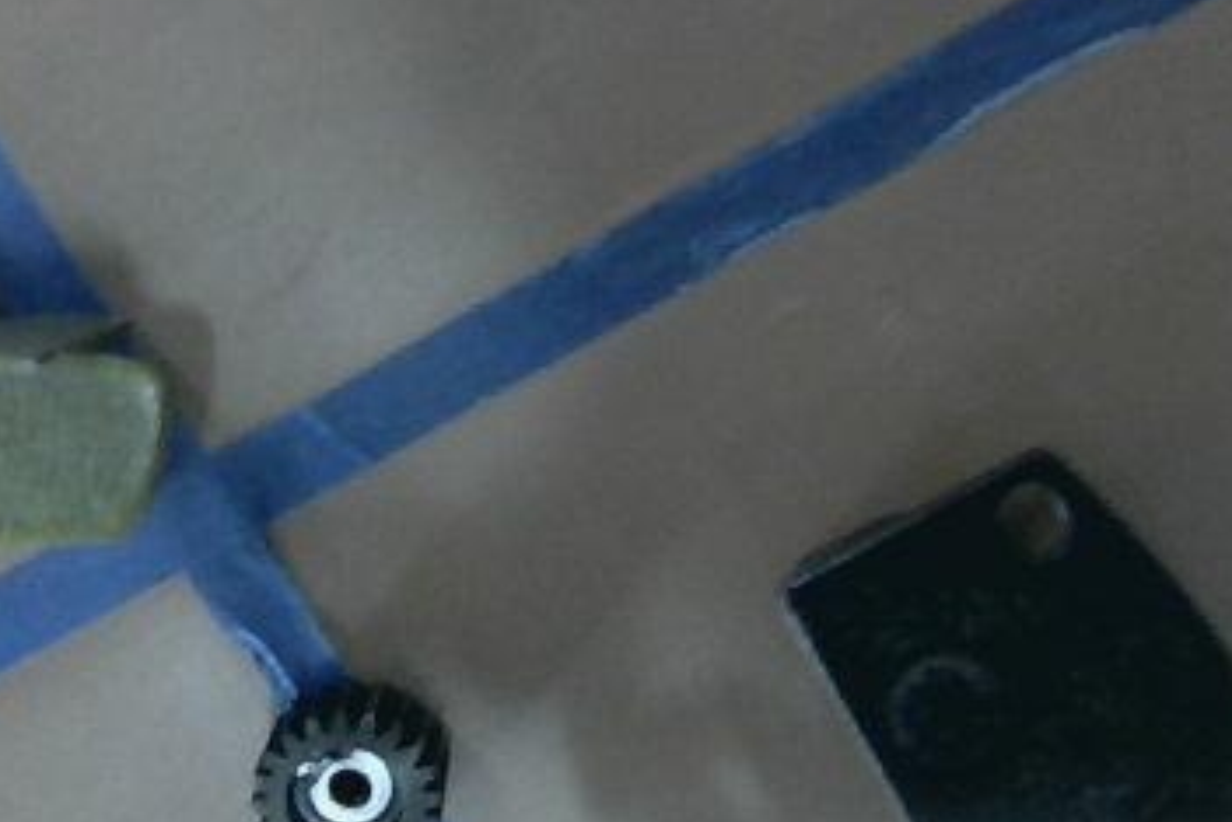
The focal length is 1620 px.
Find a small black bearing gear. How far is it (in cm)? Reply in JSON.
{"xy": [348, 781], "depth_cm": 18.4}
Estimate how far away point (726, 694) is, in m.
0.19
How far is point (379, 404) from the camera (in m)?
0.18
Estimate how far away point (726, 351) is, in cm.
18.0
